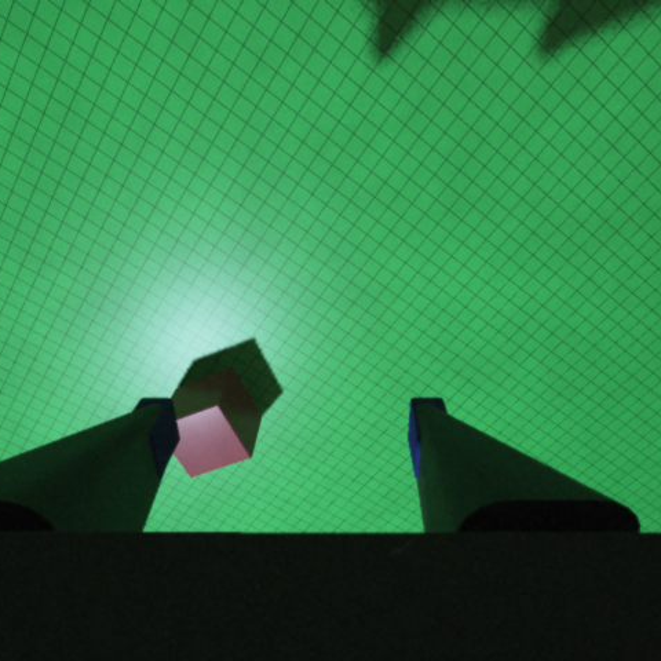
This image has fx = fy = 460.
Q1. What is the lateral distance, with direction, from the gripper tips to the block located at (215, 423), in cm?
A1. Left: 6.0 centimetres.

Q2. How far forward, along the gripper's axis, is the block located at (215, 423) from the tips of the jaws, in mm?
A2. 115 millimetres.

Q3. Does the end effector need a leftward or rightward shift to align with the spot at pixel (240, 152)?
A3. Left.

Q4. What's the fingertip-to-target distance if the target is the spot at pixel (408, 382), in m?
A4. 0.189 metres.

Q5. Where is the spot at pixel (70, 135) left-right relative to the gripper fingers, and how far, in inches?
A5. Left: 5.0 inches.

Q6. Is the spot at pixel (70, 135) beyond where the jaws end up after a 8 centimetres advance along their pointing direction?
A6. Yes.

